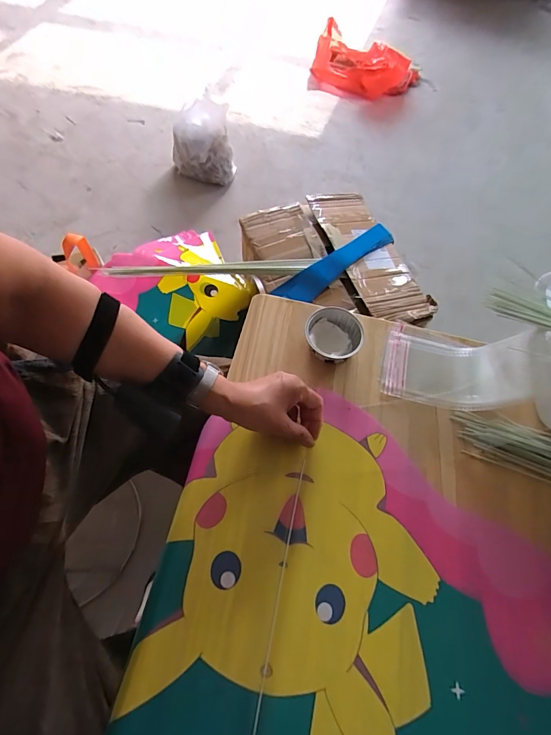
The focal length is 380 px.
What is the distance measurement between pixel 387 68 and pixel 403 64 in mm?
107

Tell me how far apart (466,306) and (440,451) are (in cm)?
104.7

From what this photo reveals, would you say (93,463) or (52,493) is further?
(93,463)

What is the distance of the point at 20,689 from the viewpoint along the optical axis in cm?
37.1

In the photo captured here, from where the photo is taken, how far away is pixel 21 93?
1848mm

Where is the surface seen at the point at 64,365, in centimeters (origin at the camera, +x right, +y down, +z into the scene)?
(-24.4, -0.2, 43.8)

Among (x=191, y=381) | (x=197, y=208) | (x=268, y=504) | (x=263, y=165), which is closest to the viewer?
(x=191, y=381)

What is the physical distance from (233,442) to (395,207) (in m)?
1.44

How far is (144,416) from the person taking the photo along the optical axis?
39.8 cm

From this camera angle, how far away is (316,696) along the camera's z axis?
0.38m

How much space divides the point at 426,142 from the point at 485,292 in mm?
749

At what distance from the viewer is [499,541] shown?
0.45m

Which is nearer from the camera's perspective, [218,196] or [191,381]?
[191,381]

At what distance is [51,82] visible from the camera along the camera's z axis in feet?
6.13

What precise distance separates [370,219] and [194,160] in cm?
83.9

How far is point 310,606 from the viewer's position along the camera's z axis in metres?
0.42

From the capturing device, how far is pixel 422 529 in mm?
455

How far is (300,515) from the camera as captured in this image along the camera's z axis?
0.45 m

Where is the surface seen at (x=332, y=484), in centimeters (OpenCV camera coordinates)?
(7.1, 14.6, 47.2)

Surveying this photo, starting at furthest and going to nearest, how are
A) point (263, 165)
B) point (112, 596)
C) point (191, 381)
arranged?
point (263, 165)
point (112, 596)
point (191, 381)

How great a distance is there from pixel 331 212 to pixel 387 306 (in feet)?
1.01

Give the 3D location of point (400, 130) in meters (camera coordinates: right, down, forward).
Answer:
(0.564, -1.067, 1.709)

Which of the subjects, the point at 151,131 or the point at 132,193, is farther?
the point at 151,131
